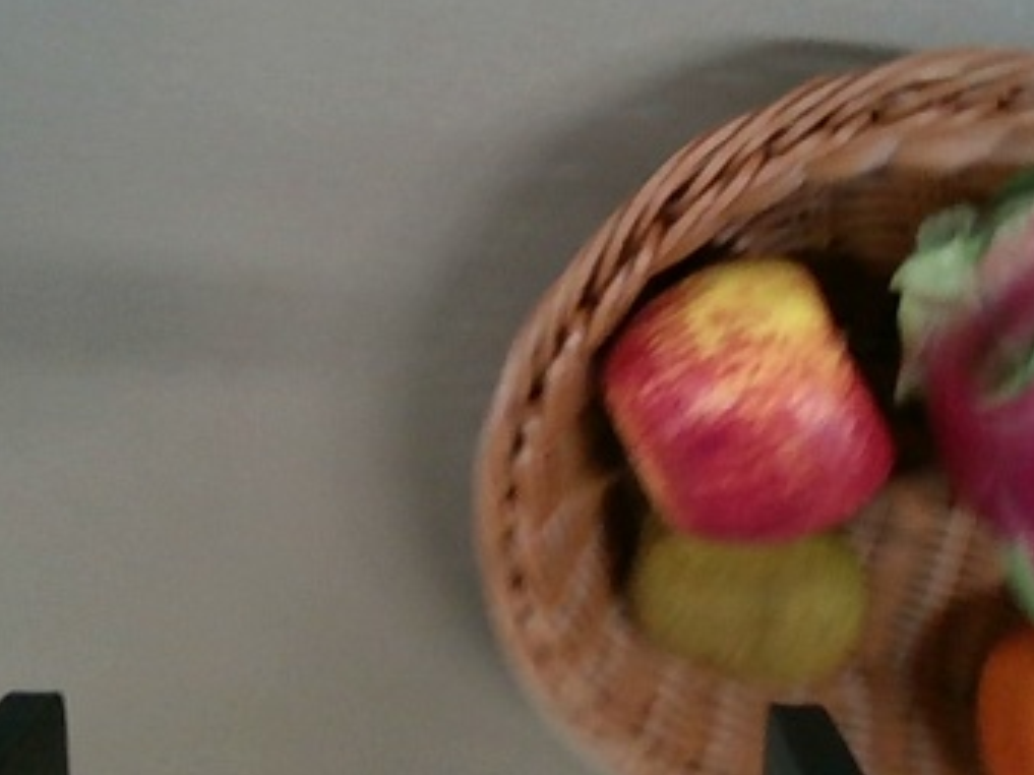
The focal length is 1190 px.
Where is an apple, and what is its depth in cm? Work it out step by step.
Pixel: (748, 425)
Edge pixels: (680, 283), (803, 535)
Size in pixels = sqrt((803 - 680)^2 + (535 - 283)^2) = 280 px
Real size: about 6.9 cm
Depth = focal length * real size / size in pixels = 1190 * 6.9 / 280 = 29.3 cm
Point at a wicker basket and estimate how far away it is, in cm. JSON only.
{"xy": [843, 212], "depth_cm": 33.2}
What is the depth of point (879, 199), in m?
0.328
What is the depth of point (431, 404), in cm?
37.4
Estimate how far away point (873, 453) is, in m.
0.285
